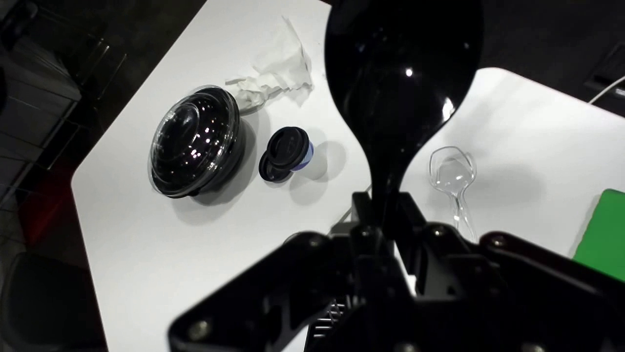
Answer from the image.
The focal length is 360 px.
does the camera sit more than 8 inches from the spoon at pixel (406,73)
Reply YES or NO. NO.
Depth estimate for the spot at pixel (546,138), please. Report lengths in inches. 19.2
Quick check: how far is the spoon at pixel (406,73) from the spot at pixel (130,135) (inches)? 44.9
